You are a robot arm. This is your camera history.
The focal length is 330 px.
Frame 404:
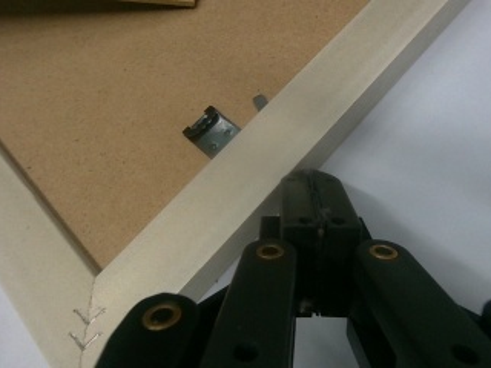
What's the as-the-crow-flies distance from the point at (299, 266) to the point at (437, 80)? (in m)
0.118 m

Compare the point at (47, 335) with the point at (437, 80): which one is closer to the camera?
The point at (47, 335)

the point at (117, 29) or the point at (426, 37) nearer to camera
The point at (426, 37)

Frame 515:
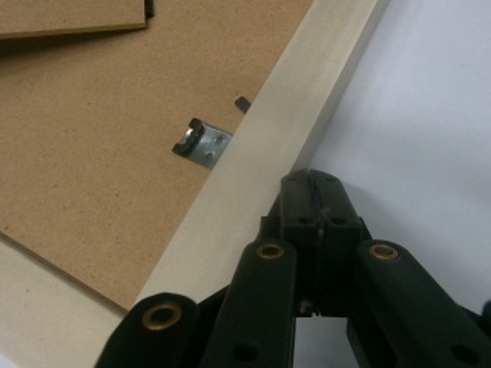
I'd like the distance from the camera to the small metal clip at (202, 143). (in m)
0.106 m

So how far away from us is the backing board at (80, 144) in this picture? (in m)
0.130 m

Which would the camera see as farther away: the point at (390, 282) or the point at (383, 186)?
The point at (383, 186)

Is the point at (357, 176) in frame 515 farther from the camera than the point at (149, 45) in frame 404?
No

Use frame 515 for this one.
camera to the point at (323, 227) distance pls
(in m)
0.074 m

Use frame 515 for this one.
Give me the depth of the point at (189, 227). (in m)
0.094 m

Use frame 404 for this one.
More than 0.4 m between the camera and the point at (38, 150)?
No

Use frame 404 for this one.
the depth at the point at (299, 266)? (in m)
0.078 m

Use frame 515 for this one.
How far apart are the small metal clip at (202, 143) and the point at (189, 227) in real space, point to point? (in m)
0.028 m

